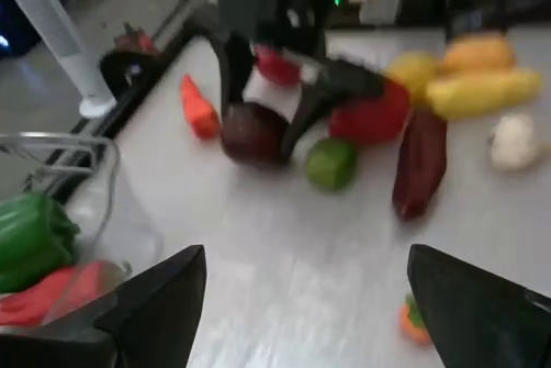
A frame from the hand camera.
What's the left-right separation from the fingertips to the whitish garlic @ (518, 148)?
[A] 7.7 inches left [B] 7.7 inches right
[B]

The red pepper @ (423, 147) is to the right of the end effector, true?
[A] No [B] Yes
[B]

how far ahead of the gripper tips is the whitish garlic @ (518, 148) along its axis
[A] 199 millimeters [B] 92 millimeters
[A]

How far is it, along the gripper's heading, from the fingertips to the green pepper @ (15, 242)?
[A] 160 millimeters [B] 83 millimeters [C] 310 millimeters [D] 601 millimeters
[A]

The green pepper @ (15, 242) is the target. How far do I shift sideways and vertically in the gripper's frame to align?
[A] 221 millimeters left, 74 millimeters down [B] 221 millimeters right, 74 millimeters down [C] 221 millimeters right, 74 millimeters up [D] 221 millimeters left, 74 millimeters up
[A]

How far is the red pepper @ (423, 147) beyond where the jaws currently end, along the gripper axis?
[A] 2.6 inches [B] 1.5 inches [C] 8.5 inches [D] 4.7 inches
[C]

